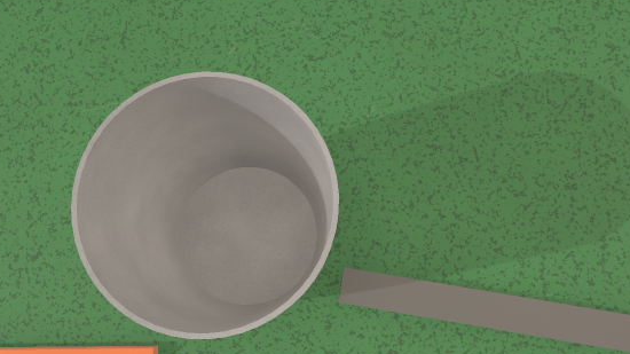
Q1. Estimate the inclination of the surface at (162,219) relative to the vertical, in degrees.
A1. 4

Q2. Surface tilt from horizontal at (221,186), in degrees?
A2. 0

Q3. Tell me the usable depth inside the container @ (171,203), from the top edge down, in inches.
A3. 4.3

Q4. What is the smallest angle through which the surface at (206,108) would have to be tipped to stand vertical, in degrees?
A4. 1

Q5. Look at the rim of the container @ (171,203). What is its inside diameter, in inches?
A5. 2.9

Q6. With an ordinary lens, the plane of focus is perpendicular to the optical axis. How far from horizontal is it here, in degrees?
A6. 10

